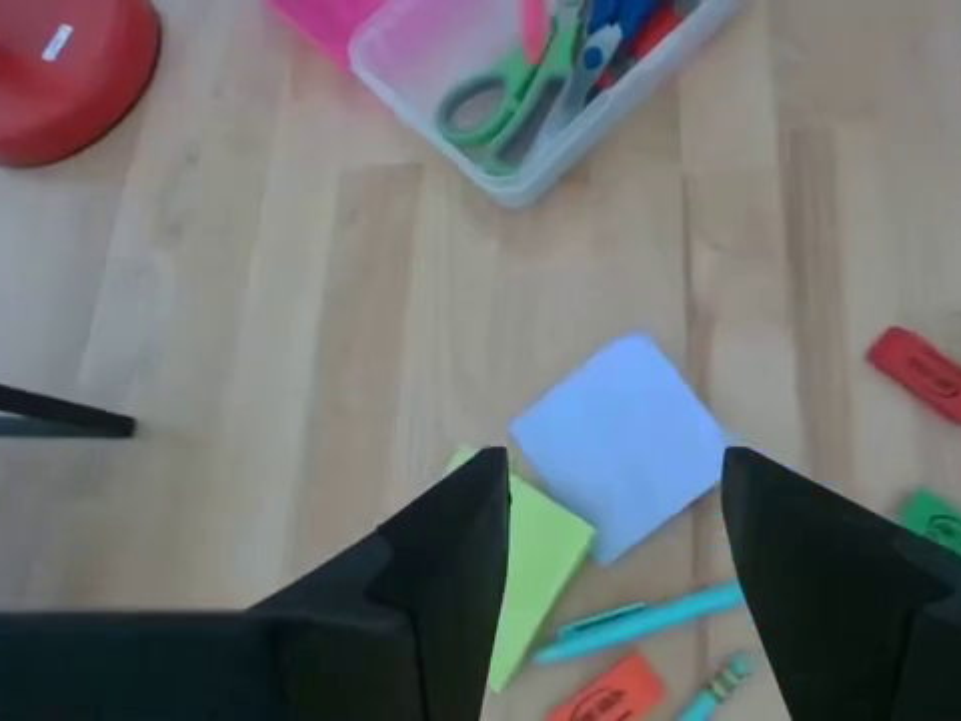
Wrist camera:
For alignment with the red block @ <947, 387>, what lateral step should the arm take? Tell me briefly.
Close to 15.1 centimetres right.
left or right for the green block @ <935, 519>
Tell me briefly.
It's right for the green block @ <935, 519>.
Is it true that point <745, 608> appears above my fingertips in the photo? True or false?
False.
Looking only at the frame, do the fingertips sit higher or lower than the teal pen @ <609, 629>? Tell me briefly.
In the frame, the fingertips appear higher than the teal pen @ <609, 629>.
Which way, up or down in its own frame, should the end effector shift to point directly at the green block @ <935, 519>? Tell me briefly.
The gripper should go down.
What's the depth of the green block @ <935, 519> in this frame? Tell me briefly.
Looks like 25.5 centimetres.
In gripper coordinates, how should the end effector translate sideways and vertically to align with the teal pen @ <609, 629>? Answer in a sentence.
It's 1.0 centimetres right and 13.5 centimetres down in the gripper's frame.
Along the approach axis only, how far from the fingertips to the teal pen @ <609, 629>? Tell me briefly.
Approximately 11.5 centimetres.
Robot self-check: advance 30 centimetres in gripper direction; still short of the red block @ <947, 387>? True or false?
false
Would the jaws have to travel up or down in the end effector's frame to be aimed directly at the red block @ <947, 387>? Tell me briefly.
It's down in the gripper's frame.
